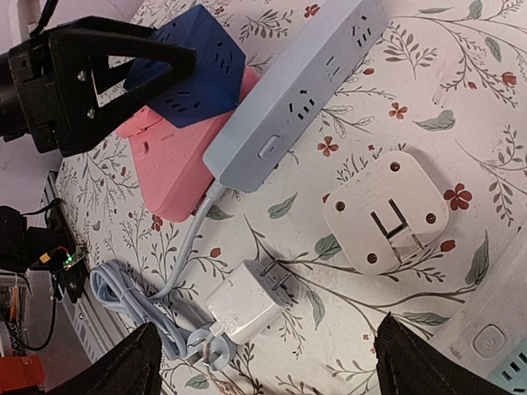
gripper-frame offset to the white adapter at pixel (x=389, y=211)?
[A] right by 2.7 inches, up by 0.7 inches, forward by 2.6 inches [B] left by 2.7 inches, up by 0.7 inches, forward by 2.6 inches
[A] right by 2.7 inches, up by 0.7 inches, forward by 2.6 inches
In the wrist camera, up or down from the end effector centerline, how far is the pink power strip at pixel (x=174, y=176)? [inches]
Up by 0.6 inches
The white plug block at pixel (x=249, y=299): still ahead of the fingertips after they advance 1.6 inches in the direction they face?
[A] No [B] Yes
[B] Yes
Does the pink power strip at pixel (x=174, y=176) appear on the right-hand side relative to the gripper?
[A] No [B] Yes
[A] No
Should you shift left or right to be lined up with the white plug block at pixel (x=249, y=299)?
[A] left [B] right
[A] left
Teleop check — nudging the hand 2 inches forward, would it still be short of the pink power strip at pixel (x=174, y=176)?
[A] No [B] Yes
[B] Yes
